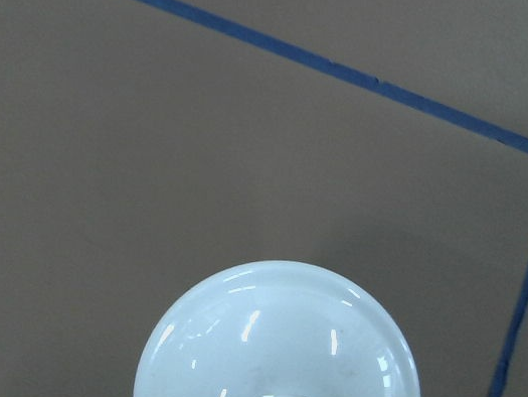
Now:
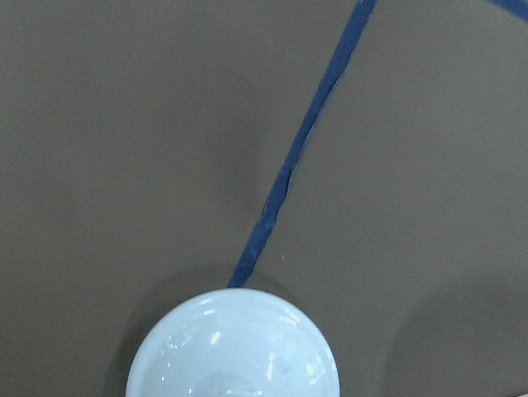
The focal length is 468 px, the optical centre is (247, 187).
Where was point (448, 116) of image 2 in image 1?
out of view
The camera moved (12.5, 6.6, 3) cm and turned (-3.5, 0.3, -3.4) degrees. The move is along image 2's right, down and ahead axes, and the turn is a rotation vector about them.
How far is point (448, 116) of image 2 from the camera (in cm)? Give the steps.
Match in image 1: out of view, so can't triangulate
Depth ≈ 26.8 cm
